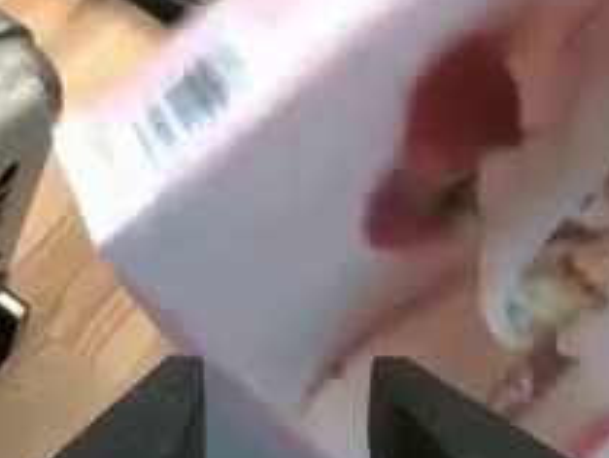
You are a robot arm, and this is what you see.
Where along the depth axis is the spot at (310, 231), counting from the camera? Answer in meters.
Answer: Around 0.193 m
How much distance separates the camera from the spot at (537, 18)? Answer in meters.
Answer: Around 0.192 m
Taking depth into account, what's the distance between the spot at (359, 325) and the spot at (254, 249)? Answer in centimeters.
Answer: Around 3.8 cm
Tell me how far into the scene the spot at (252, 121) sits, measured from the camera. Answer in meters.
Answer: Around 0.175 m
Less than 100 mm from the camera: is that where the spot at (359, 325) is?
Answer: No
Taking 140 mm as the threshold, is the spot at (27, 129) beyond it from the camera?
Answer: Yes
